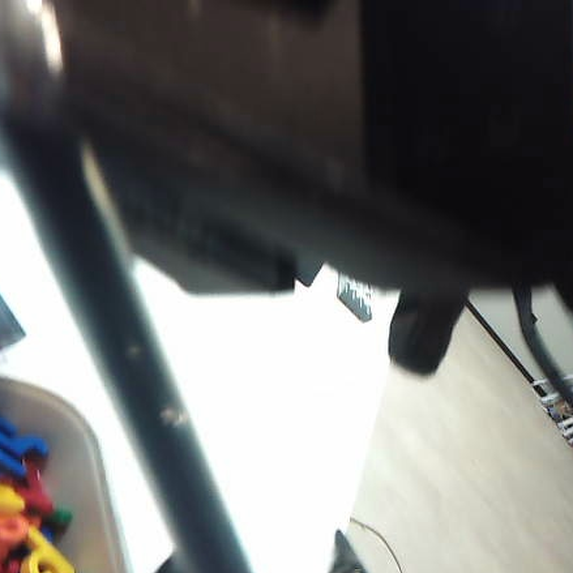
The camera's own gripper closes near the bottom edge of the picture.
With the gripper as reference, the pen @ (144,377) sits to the left.
